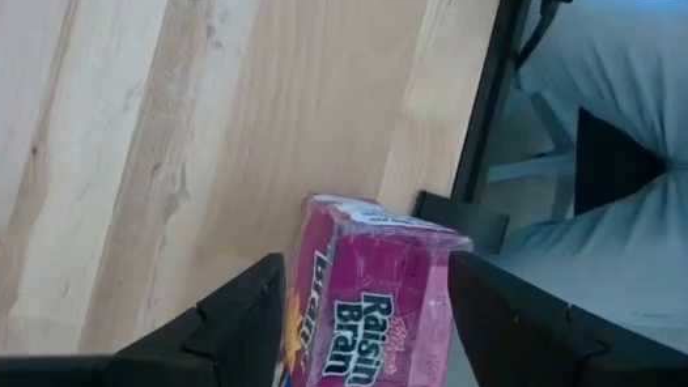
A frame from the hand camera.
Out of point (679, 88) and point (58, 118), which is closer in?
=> point (58, 118)
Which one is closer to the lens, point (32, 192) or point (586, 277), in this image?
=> point (32, 192)
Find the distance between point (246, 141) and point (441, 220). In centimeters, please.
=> 12 cm
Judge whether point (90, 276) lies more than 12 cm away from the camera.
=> yes
